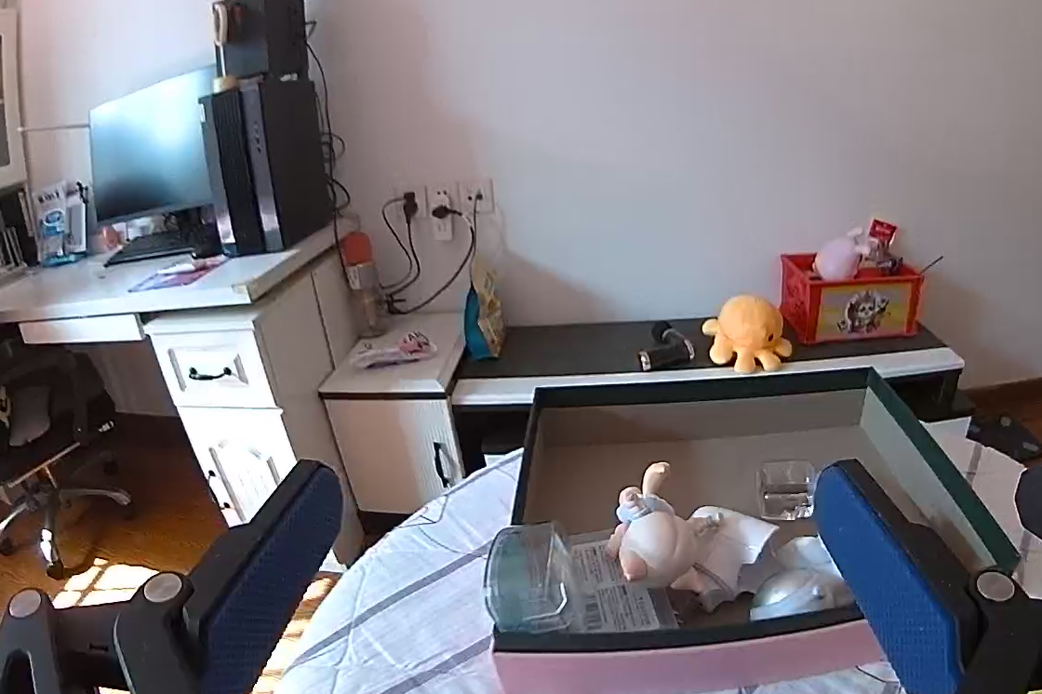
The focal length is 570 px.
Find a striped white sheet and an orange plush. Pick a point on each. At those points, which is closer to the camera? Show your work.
Striped white sheet: at (401, 664), depth ≈ 26.1 cm
Orange plush: at (745, 334), depth ≈ 119.9 cm
Comparison: 26.1 < 119.9
Answer: striped white sheet
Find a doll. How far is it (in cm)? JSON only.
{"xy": [657, 539], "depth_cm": 26.7}
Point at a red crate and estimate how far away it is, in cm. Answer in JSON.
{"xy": [852, 301], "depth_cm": 125.9}
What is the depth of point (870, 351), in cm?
122.6
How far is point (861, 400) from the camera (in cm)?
43.8
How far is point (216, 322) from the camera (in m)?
0.937
